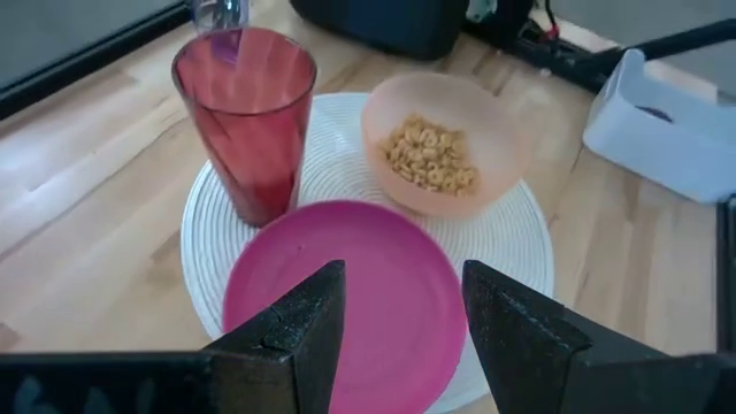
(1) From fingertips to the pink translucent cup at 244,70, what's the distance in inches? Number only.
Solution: 9.2
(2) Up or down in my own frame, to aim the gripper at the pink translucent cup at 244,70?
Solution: up
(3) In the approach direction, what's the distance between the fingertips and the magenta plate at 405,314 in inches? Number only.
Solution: 7.0
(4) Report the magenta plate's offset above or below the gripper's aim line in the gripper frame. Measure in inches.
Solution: down by 5.5
